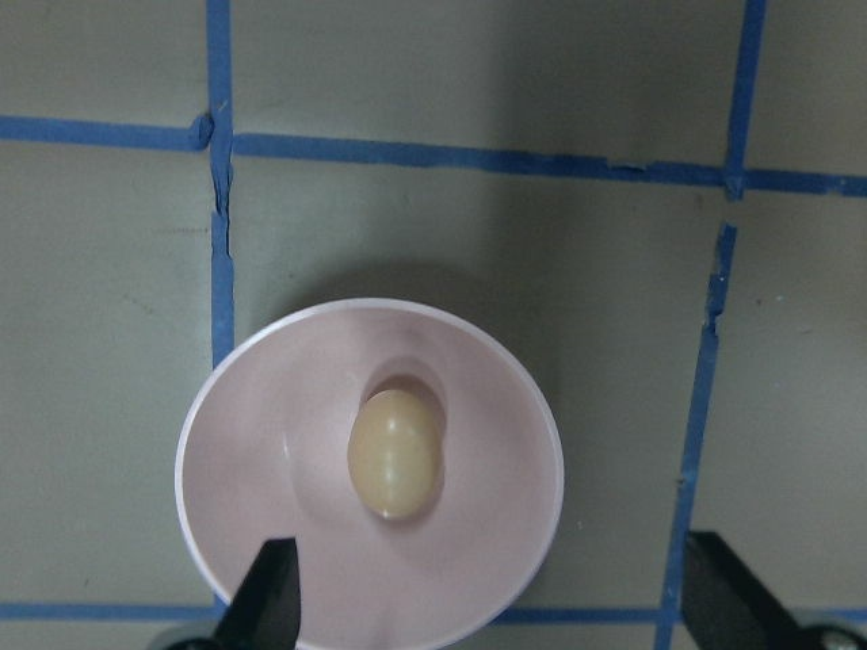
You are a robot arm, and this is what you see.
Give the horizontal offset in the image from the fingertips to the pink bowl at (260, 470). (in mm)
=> My estimate is 94 millimeters to the left.
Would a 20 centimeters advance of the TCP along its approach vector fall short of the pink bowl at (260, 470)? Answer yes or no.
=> no
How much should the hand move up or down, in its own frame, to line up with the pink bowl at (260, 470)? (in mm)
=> Move 22 millimeters down.
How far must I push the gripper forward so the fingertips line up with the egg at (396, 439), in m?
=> Around 0.114 meters forward.
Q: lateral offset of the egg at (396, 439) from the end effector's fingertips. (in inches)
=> Maybe 1.2 inches to the left.
